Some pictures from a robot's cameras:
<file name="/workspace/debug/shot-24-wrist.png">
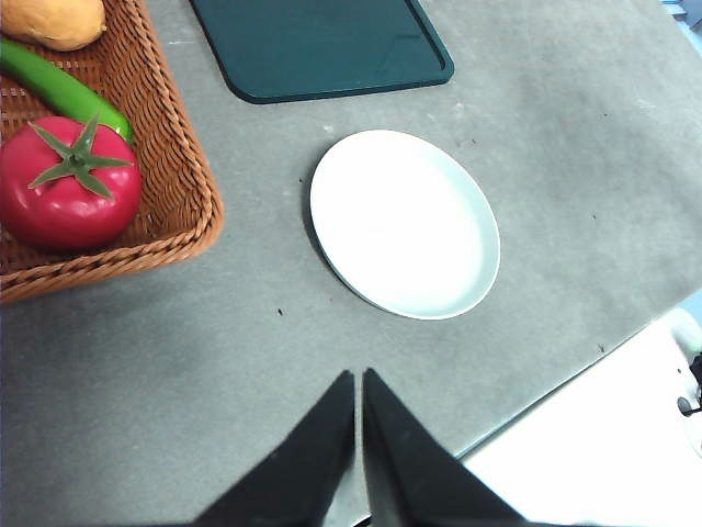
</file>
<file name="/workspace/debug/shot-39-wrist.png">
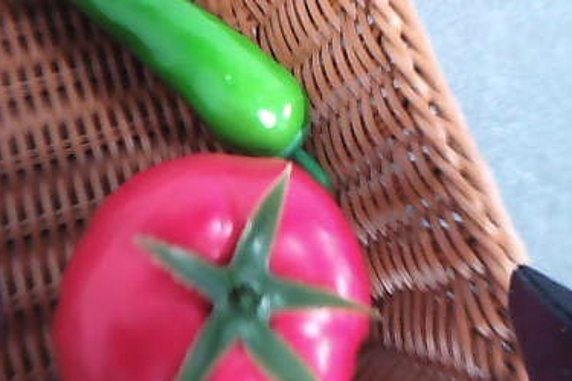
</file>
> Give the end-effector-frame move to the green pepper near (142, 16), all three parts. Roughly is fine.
left by 4cm, up by 3cm, forward by 11cm
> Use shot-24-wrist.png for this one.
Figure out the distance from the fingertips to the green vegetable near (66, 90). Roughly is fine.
roughly 32cm
